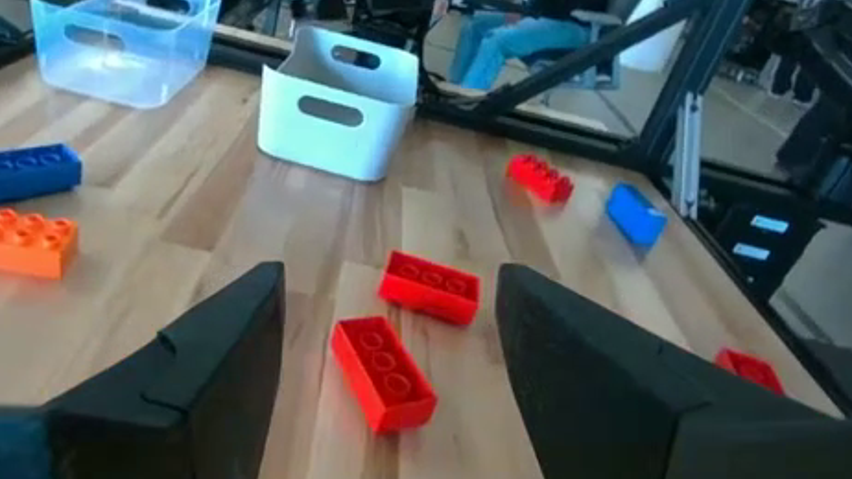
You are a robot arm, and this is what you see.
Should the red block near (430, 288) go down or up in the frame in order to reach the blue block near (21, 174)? up
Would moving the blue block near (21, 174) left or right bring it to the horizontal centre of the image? right
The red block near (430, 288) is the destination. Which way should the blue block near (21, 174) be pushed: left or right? right
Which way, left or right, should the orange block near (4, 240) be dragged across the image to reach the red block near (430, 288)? right
